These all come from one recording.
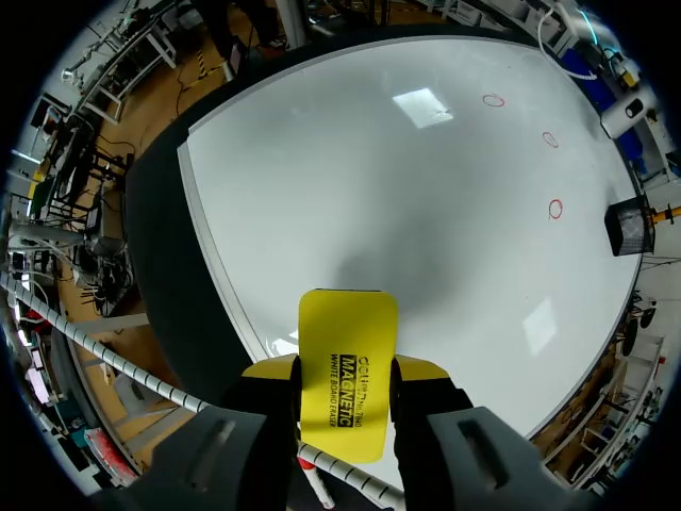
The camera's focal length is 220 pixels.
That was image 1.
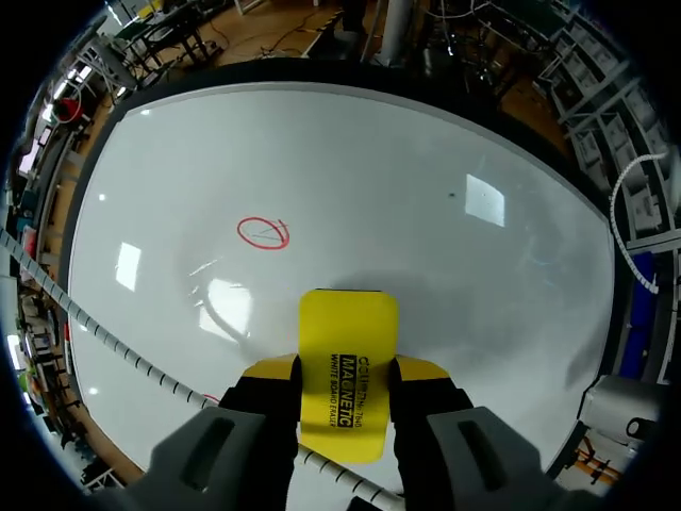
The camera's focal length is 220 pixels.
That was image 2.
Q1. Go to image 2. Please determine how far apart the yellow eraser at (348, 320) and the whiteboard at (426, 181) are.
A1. 12.6 cm.

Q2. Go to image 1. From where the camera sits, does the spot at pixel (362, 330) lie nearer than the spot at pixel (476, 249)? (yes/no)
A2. Yes.

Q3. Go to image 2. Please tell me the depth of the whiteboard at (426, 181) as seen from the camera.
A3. 16.1 cm.

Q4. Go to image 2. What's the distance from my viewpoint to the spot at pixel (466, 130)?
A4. 16.9 cm.

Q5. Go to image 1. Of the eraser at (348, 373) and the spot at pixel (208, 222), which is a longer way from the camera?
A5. The spot at pixel (208, 222).

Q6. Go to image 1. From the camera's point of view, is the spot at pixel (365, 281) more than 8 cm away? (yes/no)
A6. Yes.

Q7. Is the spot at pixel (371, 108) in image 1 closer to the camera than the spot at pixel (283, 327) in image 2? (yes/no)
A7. No.

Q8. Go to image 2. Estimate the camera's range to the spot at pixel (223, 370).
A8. 14.3 cm.

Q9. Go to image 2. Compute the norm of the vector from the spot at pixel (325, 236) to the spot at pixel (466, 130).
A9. 17.3 cm.

